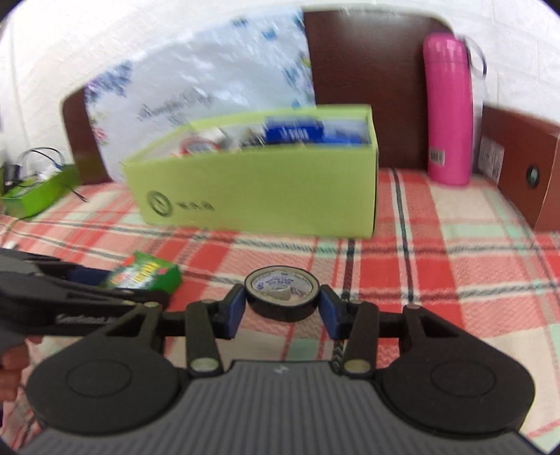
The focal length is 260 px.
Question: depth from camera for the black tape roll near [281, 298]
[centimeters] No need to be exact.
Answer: 13 cm.

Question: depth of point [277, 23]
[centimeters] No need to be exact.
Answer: 28 cm.

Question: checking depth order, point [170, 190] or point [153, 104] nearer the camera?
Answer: Point [170, 190].

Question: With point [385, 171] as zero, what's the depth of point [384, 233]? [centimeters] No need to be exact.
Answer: -11 cm.

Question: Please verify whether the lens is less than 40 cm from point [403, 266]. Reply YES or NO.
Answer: YES.

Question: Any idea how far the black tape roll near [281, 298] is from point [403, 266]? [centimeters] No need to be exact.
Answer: 12 cm.

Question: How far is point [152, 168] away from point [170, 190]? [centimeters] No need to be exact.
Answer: 3 cm.

